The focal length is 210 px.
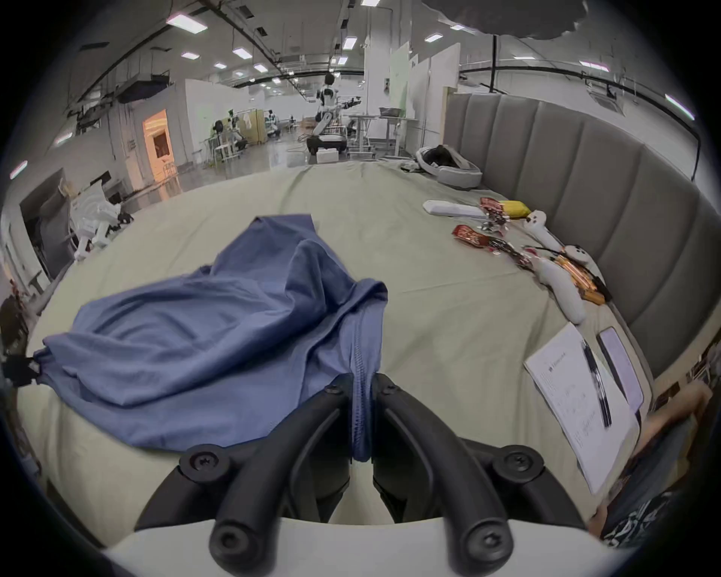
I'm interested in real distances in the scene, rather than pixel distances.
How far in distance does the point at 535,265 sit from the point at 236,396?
1.505 feet

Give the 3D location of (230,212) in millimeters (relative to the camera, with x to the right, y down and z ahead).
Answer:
(-322, -190, 445)

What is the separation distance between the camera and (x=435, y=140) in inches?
90.78

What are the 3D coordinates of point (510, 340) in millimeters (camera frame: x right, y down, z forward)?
(176, 60, 206)

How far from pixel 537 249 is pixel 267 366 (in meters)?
0.506

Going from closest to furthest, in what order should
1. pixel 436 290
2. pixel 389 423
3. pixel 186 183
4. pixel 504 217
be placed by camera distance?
pixel 389 423 → pixel 436 290 → pixel 504 217 → pixel 186 183

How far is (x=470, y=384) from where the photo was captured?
0.175m

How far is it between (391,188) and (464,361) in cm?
48.5

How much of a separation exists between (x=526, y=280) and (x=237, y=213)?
610 millimetres

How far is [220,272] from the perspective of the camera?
0.258 m

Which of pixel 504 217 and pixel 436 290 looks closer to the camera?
pixel 436 290

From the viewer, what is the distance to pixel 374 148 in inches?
149.37

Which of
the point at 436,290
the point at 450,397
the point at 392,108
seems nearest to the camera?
the point at 450,397

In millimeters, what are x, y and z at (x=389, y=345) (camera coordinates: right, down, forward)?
(29, 57, 208)

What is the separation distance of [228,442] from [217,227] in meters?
0.427

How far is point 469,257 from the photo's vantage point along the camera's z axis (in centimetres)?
31.6

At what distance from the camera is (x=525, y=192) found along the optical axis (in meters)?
0.442

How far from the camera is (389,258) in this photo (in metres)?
0.307

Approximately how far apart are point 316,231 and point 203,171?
5561 millimetres

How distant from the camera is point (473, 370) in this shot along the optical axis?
7.28 inches

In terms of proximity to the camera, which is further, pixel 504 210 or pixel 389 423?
pixel 504 210

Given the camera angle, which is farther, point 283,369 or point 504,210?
point 504,210

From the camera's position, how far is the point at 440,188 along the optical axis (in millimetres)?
544
